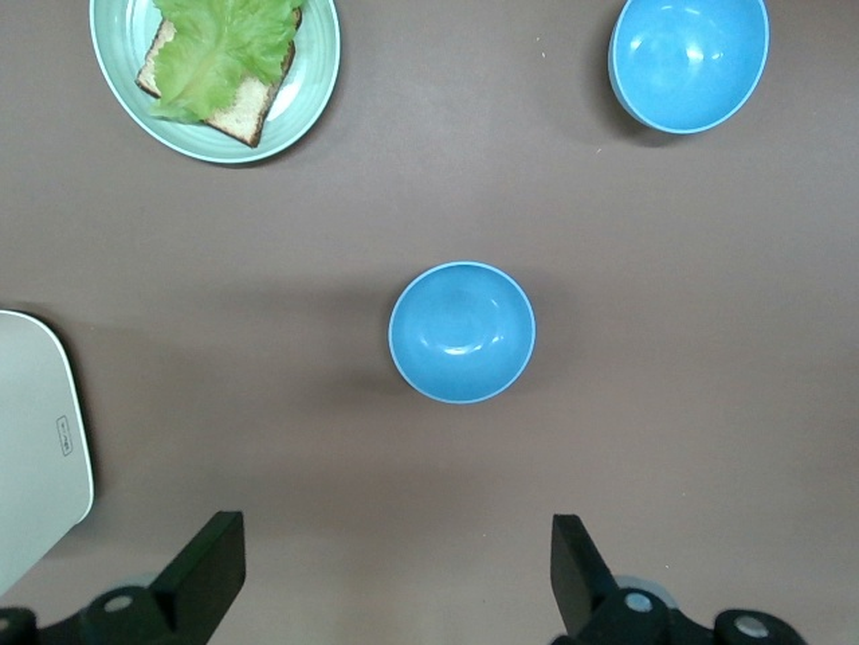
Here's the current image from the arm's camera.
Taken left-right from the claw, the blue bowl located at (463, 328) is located 4.0 centimetres to the right.
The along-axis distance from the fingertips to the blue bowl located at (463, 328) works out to 36.0 centimetres.
